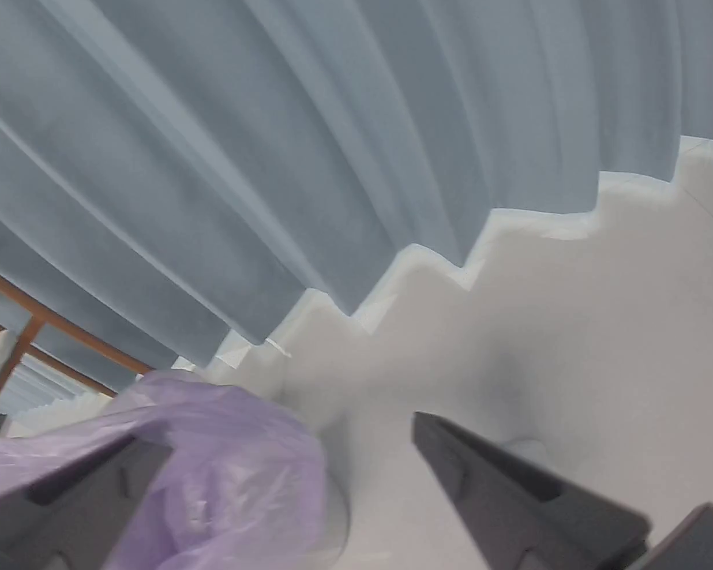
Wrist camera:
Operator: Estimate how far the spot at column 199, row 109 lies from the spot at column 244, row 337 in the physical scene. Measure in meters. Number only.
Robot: 0.427
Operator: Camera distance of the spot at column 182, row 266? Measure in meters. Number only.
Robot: 0.434
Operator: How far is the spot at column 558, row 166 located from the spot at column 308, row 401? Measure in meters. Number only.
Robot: 0.479
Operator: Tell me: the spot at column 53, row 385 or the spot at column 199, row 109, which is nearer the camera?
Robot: spot at column 199, row 109
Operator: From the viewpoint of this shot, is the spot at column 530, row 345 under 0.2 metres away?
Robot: No
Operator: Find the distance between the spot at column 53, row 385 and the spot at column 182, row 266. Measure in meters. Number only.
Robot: 1.147
